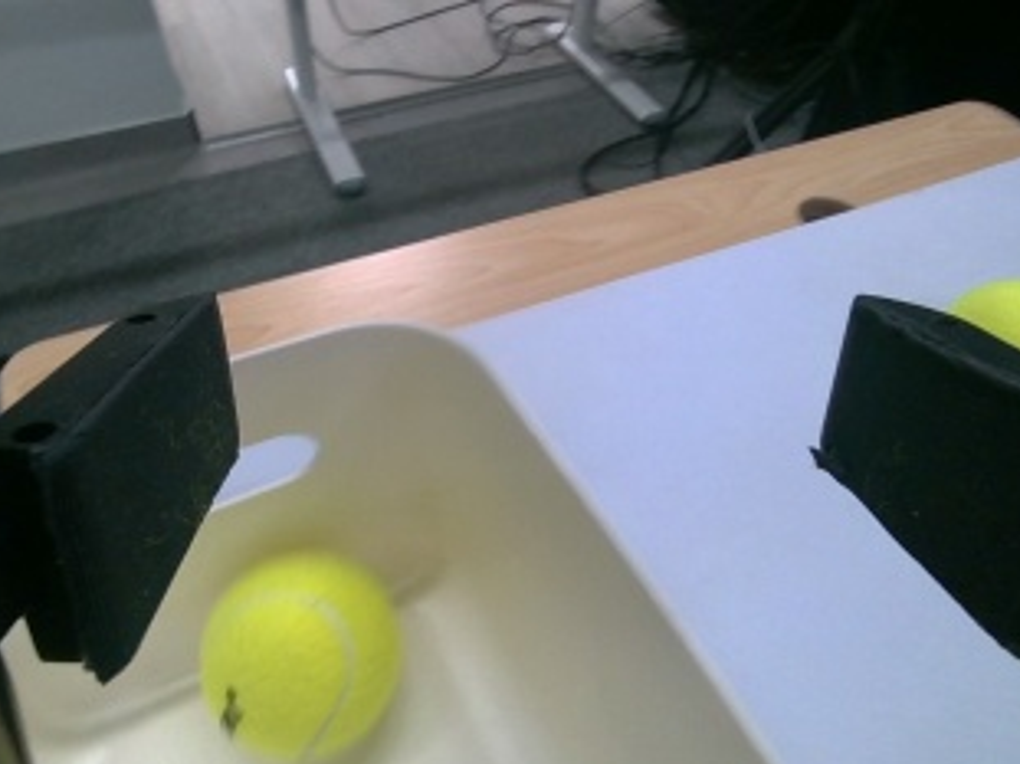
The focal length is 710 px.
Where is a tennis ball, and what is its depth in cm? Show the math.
Position in the image: (300, 641)
Edges: (215, 613), (388, 700)
Span in the image = sqrt((388 - 215)^2 + (700 - 613)^2) = 194 px
True span ≈ 6.5 cm
Depth = focal length * true span / span in the image = 710 * 6.5 / 194 = 23.8 cm
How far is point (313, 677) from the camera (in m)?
0.228
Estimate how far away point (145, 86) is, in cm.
155.5
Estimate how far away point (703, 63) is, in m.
1.966
